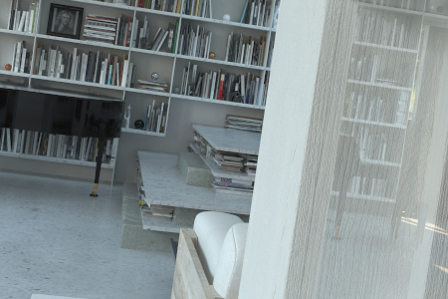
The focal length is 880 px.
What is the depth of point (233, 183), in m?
6.258
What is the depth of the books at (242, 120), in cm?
844.8
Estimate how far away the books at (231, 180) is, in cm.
626.1
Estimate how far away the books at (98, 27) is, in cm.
815.4
